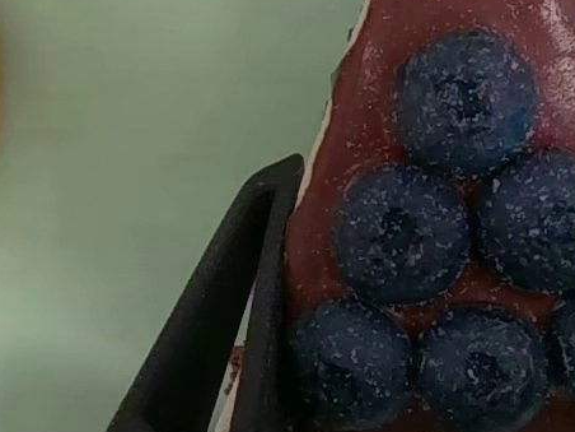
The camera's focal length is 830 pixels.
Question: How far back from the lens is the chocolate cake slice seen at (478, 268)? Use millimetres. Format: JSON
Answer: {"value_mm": 110}

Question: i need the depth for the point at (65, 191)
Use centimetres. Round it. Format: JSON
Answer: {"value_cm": 17}

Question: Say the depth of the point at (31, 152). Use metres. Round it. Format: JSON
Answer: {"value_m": 0.17}

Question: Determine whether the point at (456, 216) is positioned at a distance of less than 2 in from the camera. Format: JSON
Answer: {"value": false}

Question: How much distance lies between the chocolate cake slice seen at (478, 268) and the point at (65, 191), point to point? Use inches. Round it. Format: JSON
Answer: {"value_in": 4}

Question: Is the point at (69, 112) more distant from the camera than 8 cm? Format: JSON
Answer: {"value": true}

